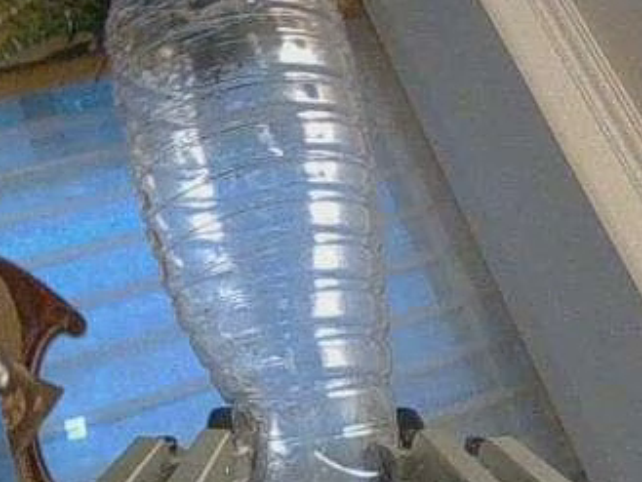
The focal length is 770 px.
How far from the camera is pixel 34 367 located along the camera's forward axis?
1908 millimetres

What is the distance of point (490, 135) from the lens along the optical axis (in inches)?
99.53

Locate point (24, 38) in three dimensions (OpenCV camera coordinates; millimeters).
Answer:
(-877, -601, 2209)

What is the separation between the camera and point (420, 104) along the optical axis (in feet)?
9.704

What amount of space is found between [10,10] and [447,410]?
192.9 cm

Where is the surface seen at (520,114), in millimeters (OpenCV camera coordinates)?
(594, -380, 2330)

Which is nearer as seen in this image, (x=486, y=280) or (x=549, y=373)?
(x=549, y=373)

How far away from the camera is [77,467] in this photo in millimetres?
2428

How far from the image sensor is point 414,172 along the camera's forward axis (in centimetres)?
310.1

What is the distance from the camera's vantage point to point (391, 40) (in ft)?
10.017

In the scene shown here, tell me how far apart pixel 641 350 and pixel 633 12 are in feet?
3.017

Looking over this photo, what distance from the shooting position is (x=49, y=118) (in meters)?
2.896

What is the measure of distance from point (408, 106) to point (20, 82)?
1.564m

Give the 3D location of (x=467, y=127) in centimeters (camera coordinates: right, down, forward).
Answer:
(49.8, -38.7, 265.4)

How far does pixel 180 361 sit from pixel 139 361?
141 mm

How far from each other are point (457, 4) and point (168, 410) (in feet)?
5.409

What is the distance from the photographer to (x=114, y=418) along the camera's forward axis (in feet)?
8.254

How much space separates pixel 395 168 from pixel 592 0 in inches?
40.84

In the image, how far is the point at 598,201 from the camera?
2.122 m
